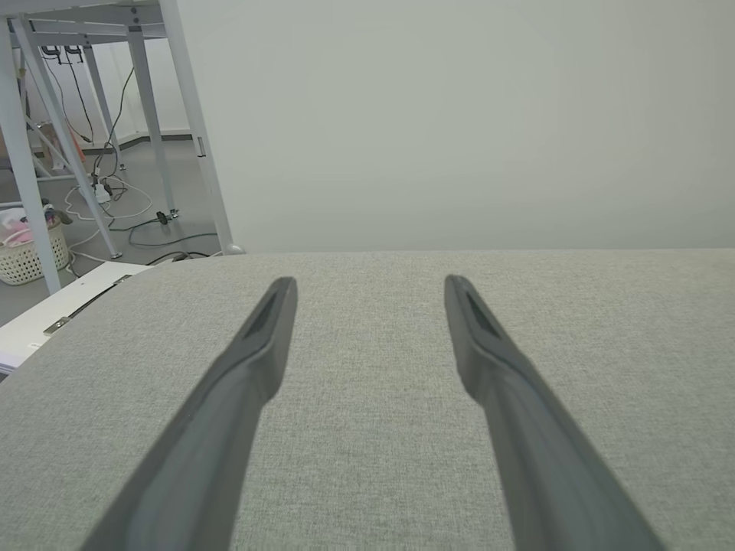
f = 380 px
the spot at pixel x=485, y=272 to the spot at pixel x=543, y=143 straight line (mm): 312
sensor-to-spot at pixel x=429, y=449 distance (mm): 230
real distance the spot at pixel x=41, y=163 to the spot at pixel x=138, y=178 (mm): 679
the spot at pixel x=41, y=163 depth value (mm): 2131
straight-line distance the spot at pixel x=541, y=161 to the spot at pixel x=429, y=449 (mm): 524
